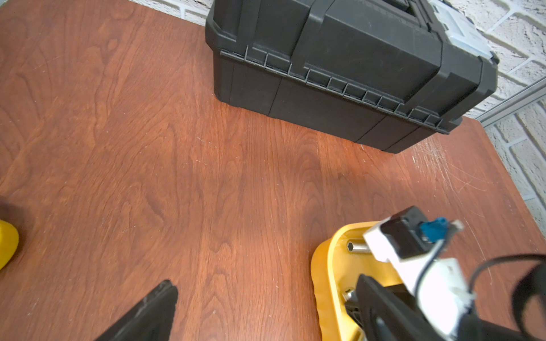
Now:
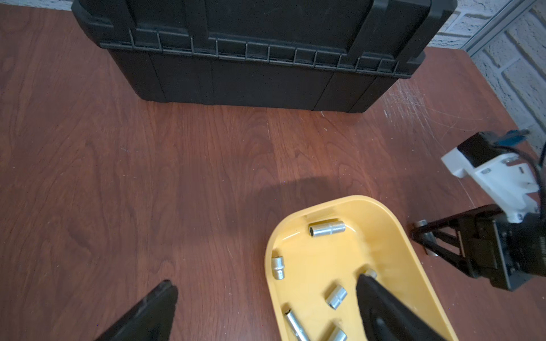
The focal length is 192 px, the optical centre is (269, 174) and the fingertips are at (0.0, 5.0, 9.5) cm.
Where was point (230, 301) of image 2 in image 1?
[276, 293]
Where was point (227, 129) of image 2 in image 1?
[284, 141]
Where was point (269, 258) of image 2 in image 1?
[331, 257]
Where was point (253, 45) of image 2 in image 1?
[336, 80]
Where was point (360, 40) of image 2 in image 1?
[419, 96]
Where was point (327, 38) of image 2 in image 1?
[392, 88]
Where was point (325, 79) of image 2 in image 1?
[378, 119]
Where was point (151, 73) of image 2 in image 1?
[240, 82]
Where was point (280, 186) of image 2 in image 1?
[324, 200]
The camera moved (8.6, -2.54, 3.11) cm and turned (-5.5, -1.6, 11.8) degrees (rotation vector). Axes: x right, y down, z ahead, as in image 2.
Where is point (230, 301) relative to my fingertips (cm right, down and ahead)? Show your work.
Match in image 1: (276, 293)
Lens distortion: small
Without the rotation = (276, 293) rotated by (5.5, 1.6, -11.8) degrees = (302, 265)
Parallax in x = 302 - 230 = 72 px
Pixels from centre = 302 - 269 = 33 px
Depth = (focal length * move right - pixels from centre * move ahead) / parallax = (192 * 8.6 - 33 * 3.11) / 72 = (1651.2 - 102.63) / 72 = 1548.57 / 72 = 21.5 cm
Right of the camera ~ -4.3 cm
Down from the camera ~ 13.3 cm
From the fingertips = (right, down, depth) - fingertips = (-4.3, 13.3, 21.5) - (0.0, 5.0, 9.5) = (-4.3, 8.3, 12.0) cm
Between the fingers? no
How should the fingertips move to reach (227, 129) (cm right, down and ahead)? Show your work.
Match in image 1: (284, 141)
Lens distortion: small
Without the rotation = (284, 141) rotated by (5.5, 1.6, -11.8) degrees = (281, 119)
Parallax in x = 281 - 227 = 54 px
Pixels from centre = 281 - 269 = 12 px
Depth = (focal length * move right - pixels from centre * move ahead) / parallax = (192 * 8.6 - 12 * 3.11) / 54 = (1651.2 - 37.32) / 54 = 1613.88 / 54 = 29.9 cm
Right of the camera ~ -6.5 cm
Down from the camera ~ -6.5 cm
From the fingertips = (right, down, depth) - fingertips = (-6.5, -6.5, 29.9) - (0.0, 5.0, 9.5) = (-6.5, -11.5, 20.4) cm
Between the fingers? no
